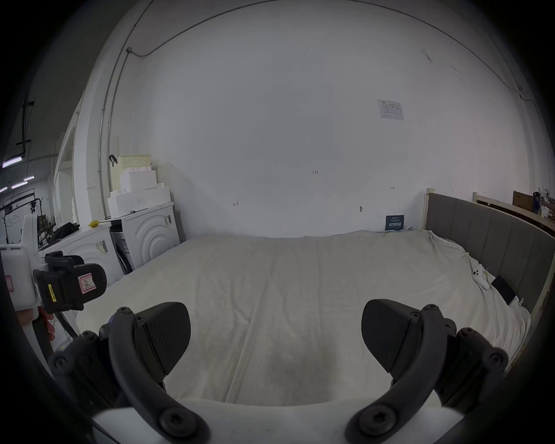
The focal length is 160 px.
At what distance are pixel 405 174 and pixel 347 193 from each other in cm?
54.0

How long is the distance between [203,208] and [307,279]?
113.0cm

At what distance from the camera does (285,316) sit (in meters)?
0.48

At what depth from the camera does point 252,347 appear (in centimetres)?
36.7

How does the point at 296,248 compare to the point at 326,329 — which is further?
the point at 296,248

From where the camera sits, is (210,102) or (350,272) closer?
(350,272)

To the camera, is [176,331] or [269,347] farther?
[269,347]

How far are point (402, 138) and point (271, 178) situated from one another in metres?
1.12

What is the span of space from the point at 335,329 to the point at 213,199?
1296 mm

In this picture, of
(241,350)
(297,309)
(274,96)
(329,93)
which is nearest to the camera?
(241,350)

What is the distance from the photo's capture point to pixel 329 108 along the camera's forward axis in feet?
3.27

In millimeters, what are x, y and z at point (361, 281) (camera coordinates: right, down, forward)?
(345, 246, 596)

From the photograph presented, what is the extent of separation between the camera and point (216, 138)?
1.20 m

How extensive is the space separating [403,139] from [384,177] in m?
0.38

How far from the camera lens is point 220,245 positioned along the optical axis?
44.38 inches

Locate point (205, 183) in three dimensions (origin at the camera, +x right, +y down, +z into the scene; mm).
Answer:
(-631, -341, 1323)

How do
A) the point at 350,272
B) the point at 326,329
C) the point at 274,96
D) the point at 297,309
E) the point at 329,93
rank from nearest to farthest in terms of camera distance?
1. the point at 326,329
2. the point at 297,309
3. the point at 350,272
4. the point at 329,93
5. the point at 274,96

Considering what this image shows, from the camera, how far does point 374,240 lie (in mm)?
959

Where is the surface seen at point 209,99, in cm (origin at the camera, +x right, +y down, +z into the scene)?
(-60.9, -109.1, 111.3)

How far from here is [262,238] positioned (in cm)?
125.0

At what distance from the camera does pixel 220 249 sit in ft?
3.50

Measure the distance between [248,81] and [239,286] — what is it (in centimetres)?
149.0

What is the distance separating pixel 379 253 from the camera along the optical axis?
782 mm
